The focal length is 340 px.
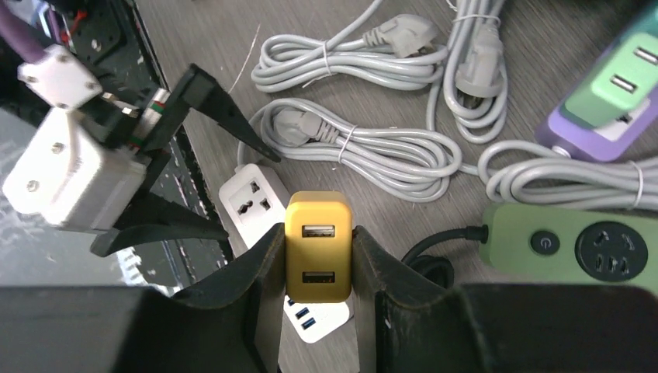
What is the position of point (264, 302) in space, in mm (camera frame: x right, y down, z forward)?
(-17, 32, 95)

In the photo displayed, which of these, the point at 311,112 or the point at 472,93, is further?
the point at 311,112

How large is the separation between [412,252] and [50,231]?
436mm

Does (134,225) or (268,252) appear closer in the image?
(268,252)

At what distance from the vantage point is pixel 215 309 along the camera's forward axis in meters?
0.056

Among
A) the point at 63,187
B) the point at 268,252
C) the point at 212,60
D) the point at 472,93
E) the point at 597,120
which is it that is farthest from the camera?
the point at 212,60

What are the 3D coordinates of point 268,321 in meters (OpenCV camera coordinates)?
(-0.017, 0.040, 0.103)

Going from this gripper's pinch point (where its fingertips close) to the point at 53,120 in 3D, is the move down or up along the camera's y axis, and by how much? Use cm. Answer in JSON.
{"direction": "up", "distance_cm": 4.9}

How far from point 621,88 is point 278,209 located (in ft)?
0.777

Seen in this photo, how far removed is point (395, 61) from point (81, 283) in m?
0.418

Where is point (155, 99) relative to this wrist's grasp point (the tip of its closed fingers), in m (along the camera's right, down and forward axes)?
(-0.096, -0.072, 0.047)

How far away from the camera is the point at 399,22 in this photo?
0.252m

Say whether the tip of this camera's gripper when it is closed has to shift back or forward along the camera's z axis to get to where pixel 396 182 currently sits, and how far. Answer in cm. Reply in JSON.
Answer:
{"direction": "forward", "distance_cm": 12.0}

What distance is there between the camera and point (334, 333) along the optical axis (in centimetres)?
29.3

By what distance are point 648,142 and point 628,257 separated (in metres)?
0.098

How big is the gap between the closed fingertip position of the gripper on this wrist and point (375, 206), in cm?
15.0

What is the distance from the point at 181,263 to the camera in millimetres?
348

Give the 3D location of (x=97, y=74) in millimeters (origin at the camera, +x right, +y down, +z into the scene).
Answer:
(-147, -75, 215)

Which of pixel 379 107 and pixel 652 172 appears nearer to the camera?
pixel 652 172

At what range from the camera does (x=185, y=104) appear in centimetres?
21.2

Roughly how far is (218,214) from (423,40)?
246 millimetres

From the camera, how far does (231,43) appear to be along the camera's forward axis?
355 mm

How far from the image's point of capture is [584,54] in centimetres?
25.0

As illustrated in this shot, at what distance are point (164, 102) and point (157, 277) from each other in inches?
8.93

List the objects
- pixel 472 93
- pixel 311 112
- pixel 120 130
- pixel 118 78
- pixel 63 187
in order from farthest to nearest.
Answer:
pixel 118 78
pixel 311 112
pixel 472 93
pixel 120 130
pixel 63 187

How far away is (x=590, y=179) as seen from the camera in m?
0.212

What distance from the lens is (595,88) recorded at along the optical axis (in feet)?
0.597
